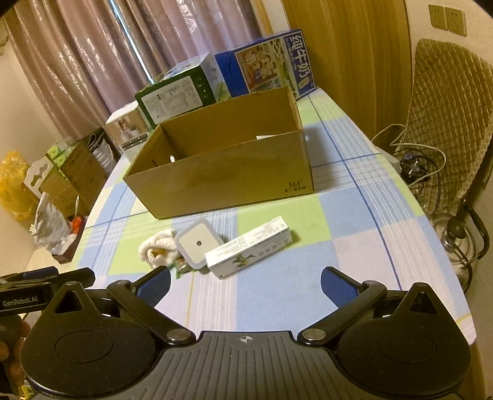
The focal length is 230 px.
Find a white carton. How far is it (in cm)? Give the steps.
Pixel: (269, 238)
Edge pixels: (208, 268), (289, 228)
Size in the image = sqrt((289 - 208)**2 + (268 - 228)**2) = 90 px
Actual size ~ 12.6 cm
Depth = focal length * actual size / size in the image = 230 * 12.6 / 90 = 32.2 cm
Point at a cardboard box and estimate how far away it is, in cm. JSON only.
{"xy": [221, 167], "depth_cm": 35.8}
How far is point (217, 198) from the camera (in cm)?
41.5
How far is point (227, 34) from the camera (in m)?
1.17
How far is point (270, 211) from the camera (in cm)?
40.0
